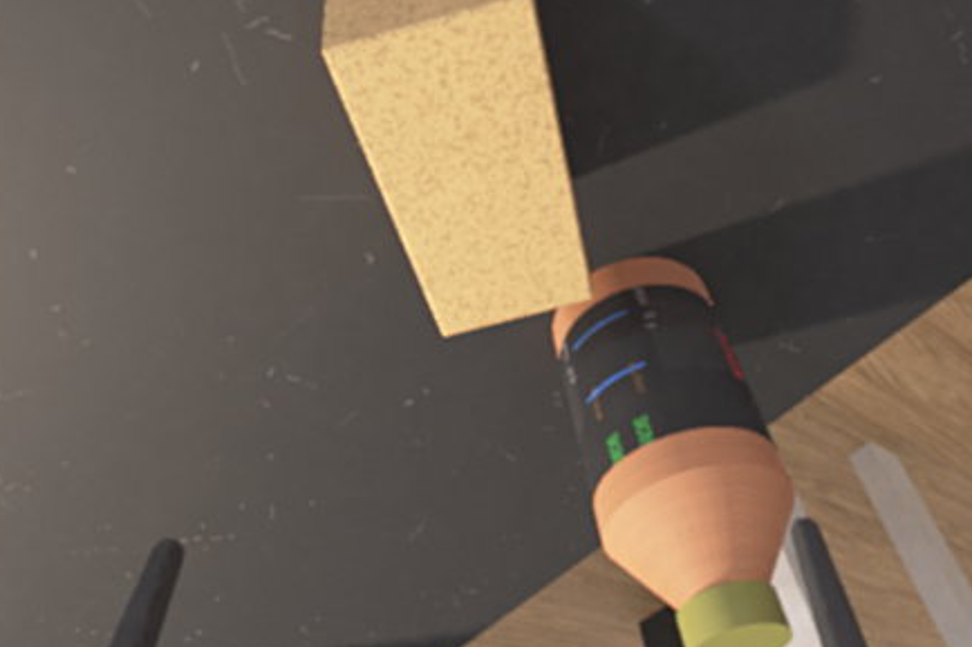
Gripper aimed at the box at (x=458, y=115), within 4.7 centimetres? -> yes
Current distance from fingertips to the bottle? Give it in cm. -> 11.1 centimetres
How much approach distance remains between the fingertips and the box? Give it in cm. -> 9.3 centimetres
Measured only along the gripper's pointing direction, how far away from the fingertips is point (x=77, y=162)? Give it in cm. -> 13.5 centimetres
